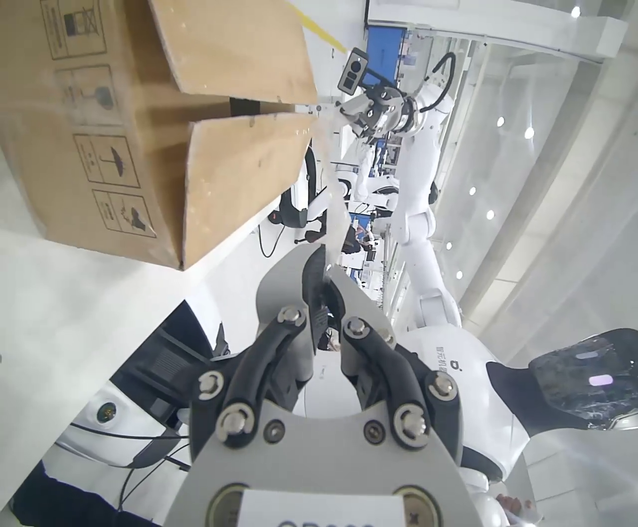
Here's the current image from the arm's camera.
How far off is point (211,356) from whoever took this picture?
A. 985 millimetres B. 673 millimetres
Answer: A
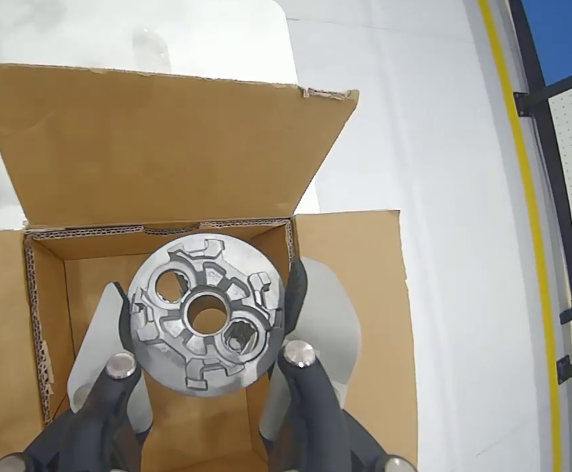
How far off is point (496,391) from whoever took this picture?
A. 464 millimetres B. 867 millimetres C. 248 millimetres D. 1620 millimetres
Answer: D
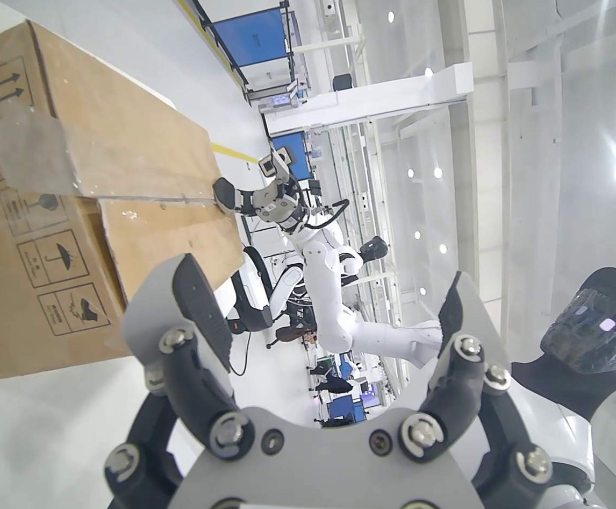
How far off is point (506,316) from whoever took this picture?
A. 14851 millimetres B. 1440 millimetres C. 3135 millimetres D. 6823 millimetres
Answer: D
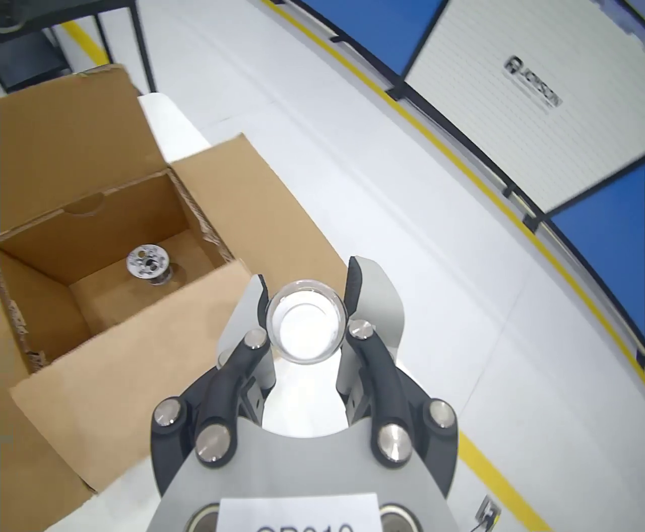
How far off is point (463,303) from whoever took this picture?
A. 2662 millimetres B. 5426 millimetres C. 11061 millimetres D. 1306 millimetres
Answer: D
